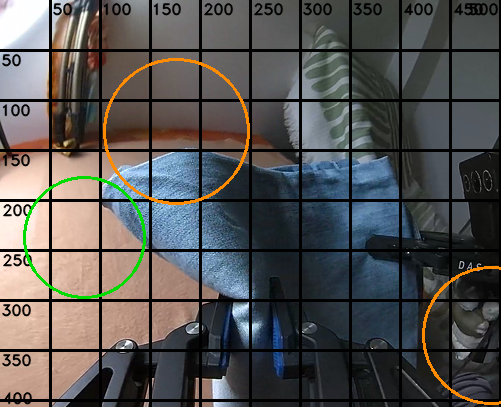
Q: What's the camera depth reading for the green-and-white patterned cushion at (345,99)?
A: Around 20.3 inches.
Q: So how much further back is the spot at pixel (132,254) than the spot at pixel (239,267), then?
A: Around 5.0 inches.
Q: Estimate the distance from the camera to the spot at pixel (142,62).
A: Around 15.1 inches.
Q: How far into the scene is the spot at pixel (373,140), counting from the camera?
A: Around 20.5 inches.
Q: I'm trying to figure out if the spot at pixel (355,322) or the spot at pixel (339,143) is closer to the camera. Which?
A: The spot at pixel (355,322).
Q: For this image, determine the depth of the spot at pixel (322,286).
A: Around 6.2 inches.
